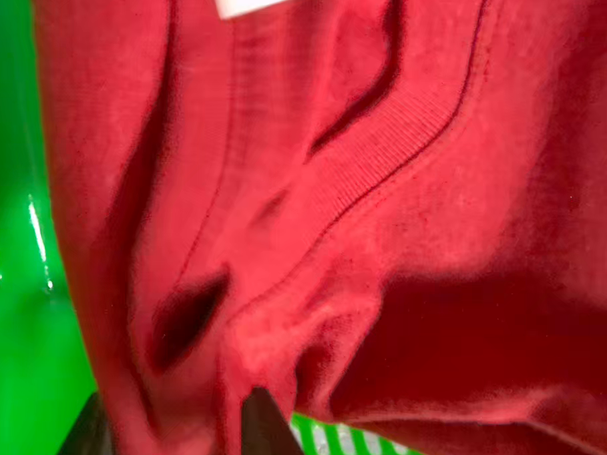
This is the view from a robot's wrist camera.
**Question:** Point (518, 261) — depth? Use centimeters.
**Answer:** 12.6

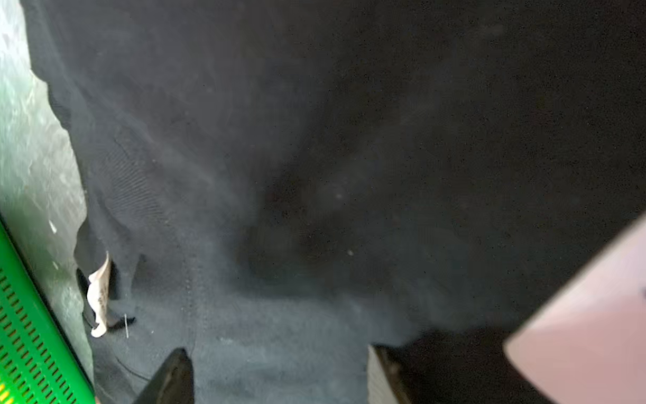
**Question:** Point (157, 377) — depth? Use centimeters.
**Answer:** 8.1

